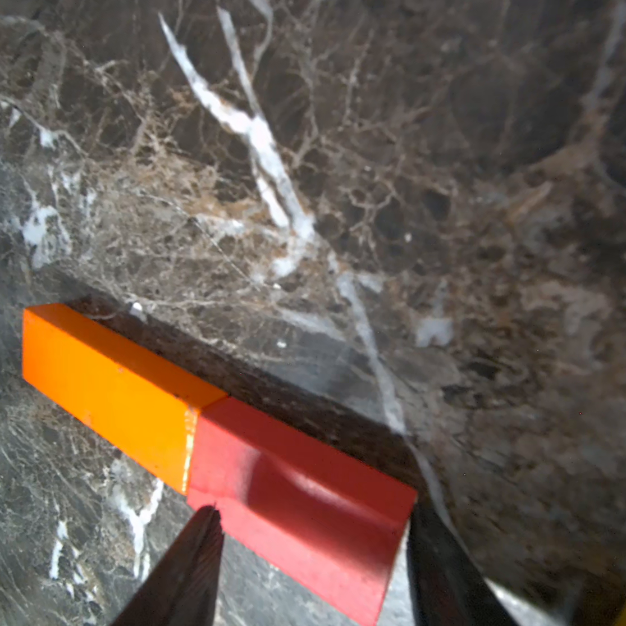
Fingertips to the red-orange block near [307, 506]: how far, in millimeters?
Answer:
6 mm
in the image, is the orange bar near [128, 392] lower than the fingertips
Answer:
no
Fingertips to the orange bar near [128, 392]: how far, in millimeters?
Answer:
68 mm
